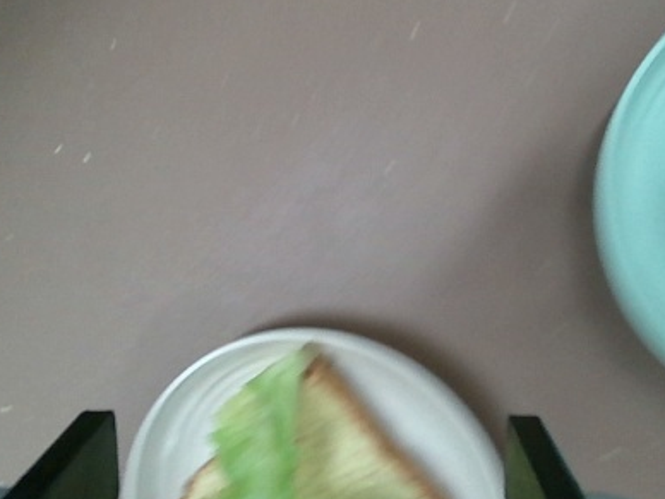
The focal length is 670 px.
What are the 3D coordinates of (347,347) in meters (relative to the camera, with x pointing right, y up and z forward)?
(0.007, -0.046, 0.326)

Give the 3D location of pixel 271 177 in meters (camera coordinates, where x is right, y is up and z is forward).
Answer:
(-0.032, 0.038, 0.350)

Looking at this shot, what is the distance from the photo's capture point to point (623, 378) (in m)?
0.315

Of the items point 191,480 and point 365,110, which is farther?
point 191,480

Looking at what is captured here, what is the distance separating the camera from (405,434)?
0.341m

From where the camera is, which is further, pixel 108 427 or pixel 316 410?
pixel 316 410

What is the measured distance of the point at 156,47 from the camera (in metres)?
0.358

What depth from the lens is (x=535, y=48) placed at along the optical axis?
30.5cm

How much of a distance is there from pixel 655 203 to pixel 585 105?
0.055m

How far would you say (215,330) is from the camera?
37.0cm

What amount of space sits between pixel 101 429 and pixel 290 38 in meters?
0.242

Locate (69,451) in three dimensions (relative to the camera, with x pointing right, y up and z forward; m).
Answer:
(-0.051, -0.039, 0.135)

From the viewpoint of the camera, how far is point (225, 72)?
0.349m

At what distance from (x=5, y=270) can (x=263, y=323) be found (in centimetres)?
16.4

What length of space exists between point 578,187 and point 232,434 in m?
0.207

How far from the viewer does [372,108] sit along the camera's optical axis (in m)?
0.330

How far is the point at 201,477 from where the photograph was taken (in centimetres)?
35.0

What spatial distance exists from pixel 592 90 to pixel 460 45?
66mm

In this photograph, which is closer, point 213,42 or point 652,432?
point 652,432

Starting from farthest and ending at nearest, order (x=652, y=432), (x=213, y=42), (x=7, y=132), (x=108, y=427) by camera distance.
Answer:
(x=7, y=132) > (x=213, y=42) > (x=652, y=432) > (x=108, y=427)

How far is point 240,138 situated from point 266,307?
0.300ft

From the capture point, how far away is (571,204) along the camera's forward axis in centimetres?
31.0

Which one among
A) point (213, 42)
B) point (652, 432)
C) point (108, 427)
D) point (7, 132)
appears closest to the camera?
point (108, 427)
